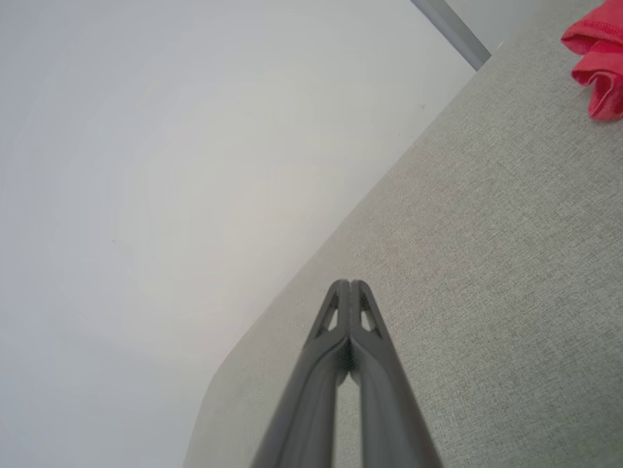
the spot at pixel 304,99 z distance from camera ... 21.9 in
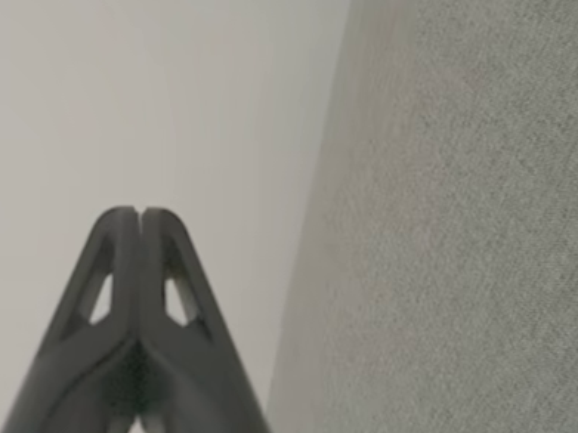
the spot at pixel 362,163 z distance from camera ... 14.6 in
